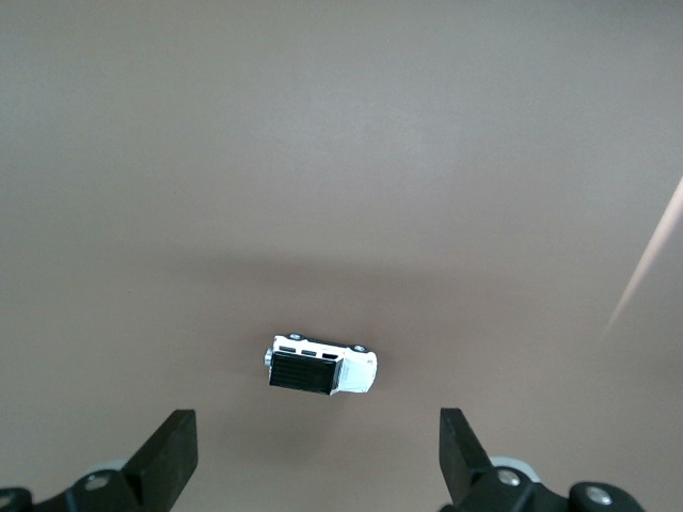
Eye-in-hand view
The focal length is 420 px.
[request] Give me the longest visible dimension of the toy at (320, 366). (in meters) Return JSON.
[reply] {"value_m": 0.129}
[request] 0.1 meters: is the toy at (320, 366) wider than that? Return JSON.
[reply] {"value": false}
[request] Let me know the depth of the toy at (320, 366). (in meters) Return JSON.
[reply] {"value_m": 0.463}
